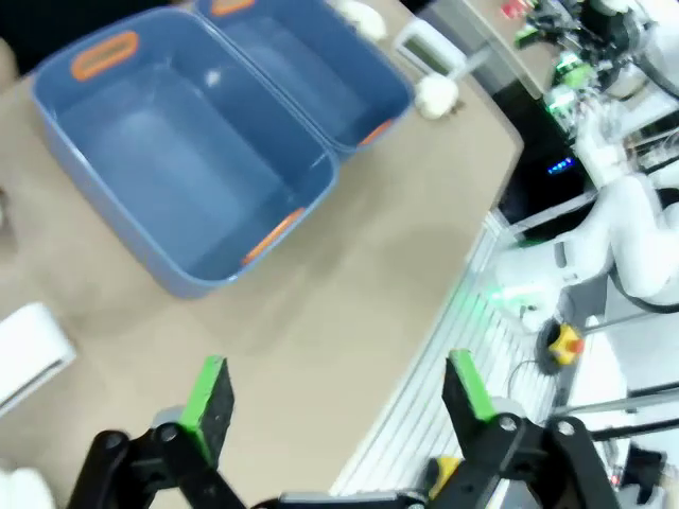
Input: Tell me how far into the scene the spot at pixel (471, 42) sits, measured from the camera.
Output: Approximately 2.516 m
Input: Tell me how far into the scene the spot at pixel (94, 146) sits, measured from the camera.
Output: Approximately 0.335 m
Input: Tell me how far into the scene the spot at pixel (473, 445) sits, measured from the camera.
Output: Approximately 0.087 m
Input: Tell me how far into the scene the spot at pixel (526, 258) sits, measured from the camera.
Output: Approximately 0.795 m
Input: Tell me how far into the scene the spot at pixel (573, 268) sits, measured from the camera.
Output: Approximately 0.666 m
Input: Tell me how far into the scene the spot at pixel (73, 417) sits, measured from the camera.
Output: Approximately 0.262 m
